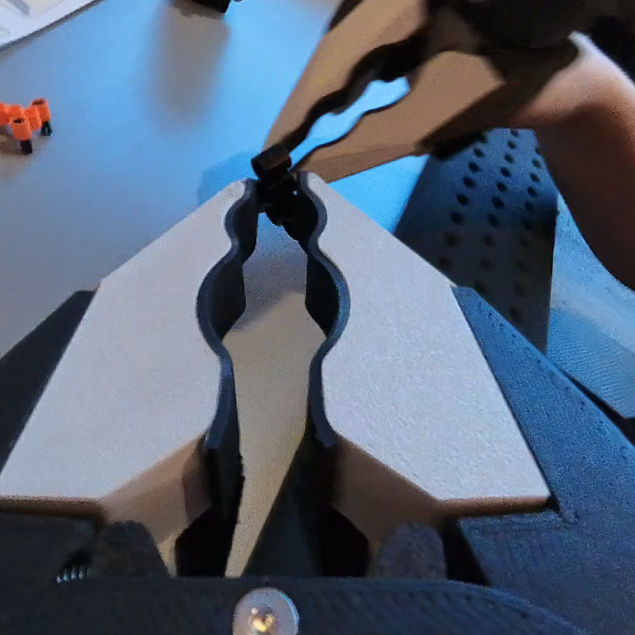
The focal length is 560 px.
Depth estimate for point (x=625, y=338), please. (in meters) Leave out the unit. 1.743
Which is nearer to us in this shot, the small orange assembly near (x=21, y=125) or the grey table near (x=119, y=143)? small orange assembly
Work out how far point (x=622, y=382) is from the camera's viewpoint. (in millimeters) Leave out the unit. 536
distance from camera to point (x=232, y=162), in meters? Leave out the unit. 0.299
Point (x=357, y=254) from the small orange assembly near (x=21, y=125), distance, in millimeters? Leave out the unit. 197
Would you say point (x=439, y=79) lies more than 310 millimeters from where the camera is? No.
